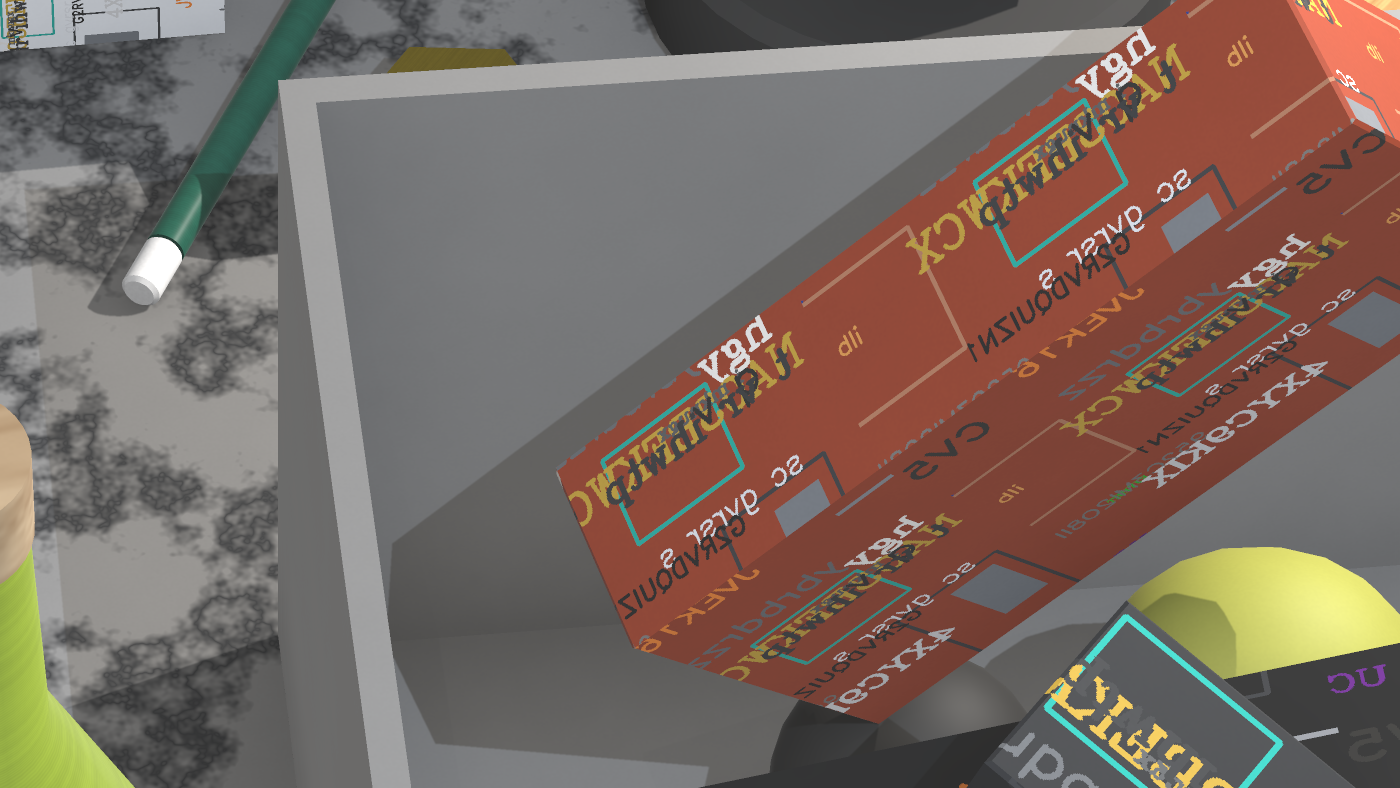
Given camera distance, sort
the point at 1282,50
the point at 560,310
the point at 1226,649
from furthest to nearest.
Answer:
the point at 560,310 > the point at 1226,649 > the point at 1282,50

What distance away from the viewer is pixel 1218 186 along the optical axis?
1060 mm

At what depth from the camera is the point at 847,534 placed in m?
1.105

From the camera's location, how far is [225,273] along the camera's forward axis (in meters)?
1.353

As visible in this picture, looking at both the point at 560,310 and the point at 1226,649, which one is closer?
the point at 1226,649

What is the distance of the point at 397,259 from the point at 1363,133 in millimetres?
227

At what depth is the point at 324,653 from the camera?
114.0 cm

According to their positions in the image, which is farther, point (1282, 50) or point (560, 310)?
point (560, 310)

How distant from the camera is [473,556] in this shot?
4.140 feet

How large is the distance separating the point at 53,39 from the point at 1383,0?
1.054 ft

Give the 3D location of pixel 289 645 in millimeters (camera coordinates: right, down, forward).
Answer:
(-87, 53, 1246)

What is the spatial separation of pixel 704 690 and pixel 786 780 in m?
0.215

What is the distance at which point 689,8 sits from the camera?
4.540ft

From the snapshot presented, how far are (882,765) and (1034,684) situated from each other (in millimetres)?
227

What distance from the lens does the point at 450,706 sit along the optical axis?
4.160 feet

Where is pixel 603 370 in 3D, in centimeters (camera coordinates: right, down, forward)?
(-2.0, -0.5, 122.3)

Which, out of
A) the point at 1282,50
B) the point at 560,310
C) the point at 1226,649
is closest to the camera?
the point at 1282,50

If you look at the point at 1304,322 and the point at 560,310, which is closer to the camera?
the point at 1304,322

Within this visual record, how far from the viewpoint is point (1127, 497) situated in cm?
113.7

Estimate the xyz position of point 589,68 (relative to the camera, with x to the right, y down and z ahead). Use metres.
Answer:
(-0.022, -0.064, 1.163)

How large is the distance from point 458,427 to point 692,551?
133mm

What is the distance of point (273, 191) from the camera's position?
1.371 m

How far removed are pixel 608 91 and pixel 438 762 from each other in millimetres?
172
